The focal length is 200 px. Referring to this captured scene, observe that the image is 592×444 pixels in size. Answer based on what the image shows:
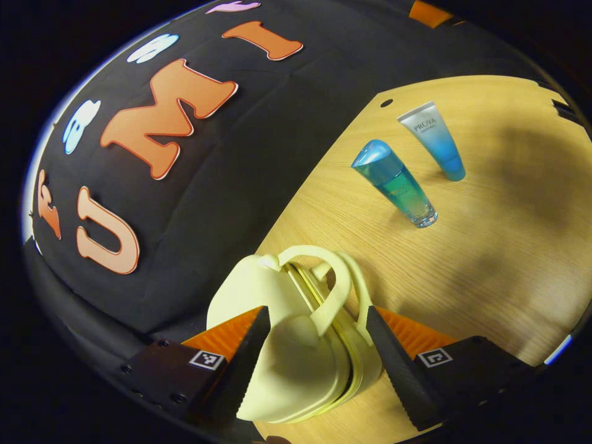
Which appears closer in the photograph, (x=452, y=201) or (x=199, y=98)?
(x=452, y=201)

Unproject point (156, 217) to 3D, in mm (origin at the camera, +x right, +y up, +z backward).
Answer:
(-440, 19, -507)

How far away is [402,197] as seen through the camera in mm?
190

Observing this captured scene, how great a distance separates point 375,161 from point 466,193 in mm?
163

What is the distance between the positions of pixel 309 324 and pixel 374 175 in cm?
17.3

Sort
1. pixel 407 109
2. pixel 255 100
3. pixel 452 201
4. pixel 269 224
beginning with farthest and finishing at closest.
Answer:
1. pixel 269 224
2. pixel 255 100
3. pixel 407 109
4. pixel 452 201

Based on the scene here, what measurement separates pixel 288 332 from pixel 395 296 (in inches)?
5.88

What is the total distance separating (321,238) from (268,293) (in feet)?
0.750

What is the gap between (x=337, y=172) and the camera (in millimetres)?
515

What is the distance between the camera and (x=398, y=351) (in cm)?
6.9

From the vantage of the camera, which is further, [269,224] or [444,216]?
[269,224]

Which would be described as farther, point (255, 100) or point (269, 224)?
point (269, 224)

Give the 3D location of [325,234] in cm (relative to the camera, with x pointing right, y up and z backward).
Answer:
(6.3, -2.9, -41.2)

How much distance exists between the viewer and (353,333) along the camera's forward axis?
0.543 feet

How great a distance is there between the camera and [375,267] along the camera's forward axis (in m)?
0.269

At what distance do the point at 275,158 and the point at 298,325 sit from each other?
579 mm

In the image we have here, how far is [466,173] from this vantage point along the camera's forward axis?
0.652ft

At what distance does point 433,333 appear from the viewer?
77mm

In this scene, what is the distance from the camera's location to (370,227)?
1.050 feet

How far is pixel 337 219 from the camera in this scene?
41.1 centimetres

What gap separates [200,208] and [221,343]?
56.4cm

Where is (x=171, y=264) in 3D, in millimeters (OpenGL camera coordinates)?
(-436, -162, -570)

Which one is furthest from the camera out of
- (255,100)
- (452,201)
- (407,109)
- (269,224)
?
(269,224)
